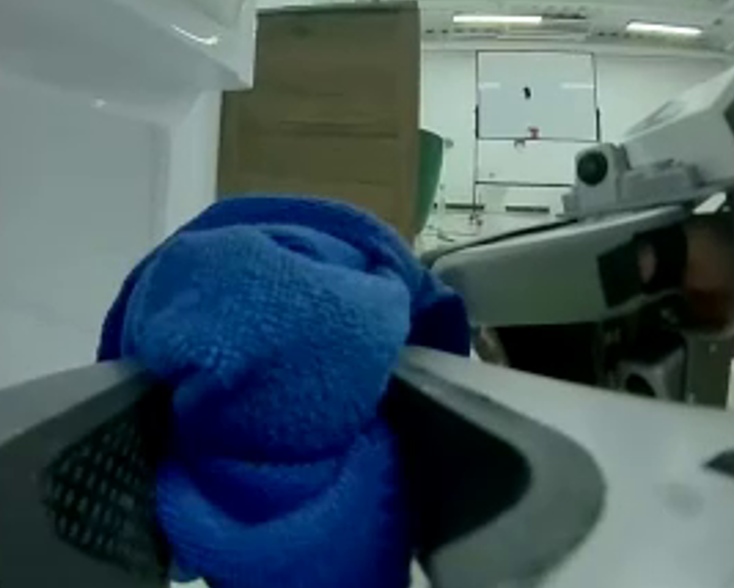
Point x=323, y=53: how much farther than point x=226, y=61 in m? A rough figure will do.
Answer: 0.63
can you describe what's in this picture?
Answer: a gripper is holding a bunched-up blue cloth in a bright white room, with a brown box-like panel and robotic-looking equipment behind it.
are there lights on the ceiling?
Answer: yes, there are
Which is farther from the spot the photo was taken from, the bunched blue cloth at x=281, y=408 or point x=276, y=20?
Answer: point x=276, y=20
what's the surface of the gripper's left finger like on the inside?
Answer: it's dark with a grid-like, bumpy pattern.
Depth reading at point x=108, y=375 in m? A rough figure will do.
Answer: 0.09
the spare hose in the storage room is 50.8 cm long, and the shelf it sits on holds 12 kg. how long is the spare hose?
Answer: 50.8 cm
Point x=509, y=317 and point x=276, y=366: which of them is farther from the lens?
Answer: point x=509, y=317
